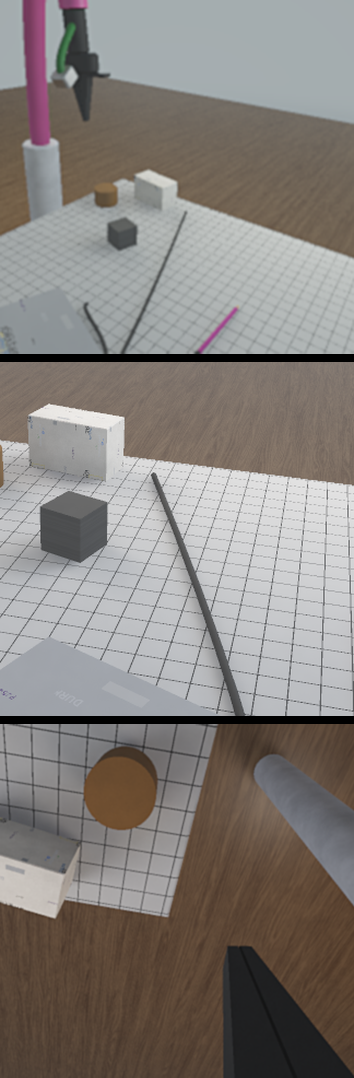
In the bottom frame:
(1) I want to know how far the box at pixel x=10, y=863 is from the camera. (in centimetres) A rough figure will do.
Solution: 22 centimetres.
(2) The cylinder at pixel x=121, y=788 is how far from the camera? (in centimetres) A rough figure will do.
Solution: 21 centimetres.
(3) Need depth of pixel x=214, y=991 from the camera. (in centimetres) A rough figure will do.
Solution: 151 centimetres.
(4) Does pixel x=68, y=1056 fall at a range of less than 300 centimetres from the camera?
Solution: Yes.
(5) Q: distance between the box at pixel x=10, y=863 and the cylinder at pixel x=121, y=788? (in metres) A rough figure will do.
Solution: 0.09 metres.
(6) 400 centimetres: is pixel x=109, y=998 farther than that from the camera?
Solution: No.
